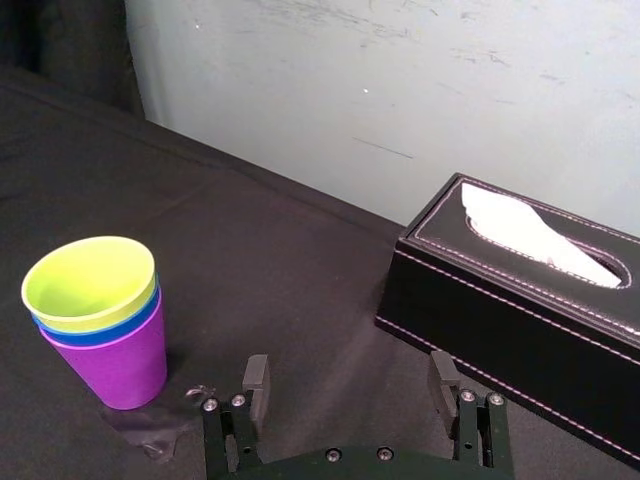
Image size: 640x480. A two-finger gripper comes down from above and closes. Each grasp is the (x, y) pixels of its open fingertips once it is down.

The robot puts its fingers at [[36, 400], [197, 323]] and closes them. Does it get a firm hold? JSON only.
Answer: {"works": false, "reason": "slips"}

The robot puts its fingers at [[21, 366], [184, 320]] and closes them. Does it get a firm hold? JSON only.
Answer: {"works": true}

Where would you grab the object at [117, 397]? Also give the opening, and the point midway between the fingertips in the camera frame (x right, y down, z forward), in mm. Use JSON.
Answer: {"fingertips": [[18, 342], [177, 282]], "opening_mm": 85, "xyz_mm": [-126, 37, 226]}

